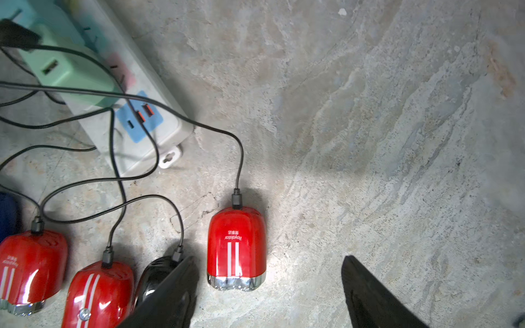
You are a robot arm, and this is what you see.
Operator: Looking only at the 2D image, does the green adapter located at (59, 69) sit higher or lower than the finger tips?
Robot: higher
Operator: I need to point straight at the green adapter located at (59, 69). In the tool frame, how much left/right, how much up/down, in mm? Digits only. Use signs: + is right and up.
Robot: -145, 85
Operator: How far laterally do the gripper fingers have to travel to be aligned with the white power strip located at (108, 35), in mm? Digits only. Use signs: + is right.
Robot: -151
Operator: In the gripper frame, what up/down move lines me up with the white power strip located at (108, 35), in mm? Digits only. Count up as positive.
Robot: 110
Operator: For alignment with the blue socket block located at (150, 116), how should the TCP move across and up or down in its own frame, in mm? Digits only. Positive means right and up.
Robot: -111, 46
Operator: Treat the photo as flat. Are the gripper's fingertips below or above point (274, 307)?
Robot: above
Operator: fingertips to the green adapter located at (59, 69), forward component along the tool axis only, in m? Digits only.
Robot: 0.077
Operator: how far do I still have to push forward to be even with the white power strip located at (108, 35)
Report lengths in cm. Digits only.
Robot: 14.0
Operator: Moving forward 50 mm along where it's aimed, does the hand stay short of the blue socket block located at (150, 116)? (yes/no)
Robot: yes
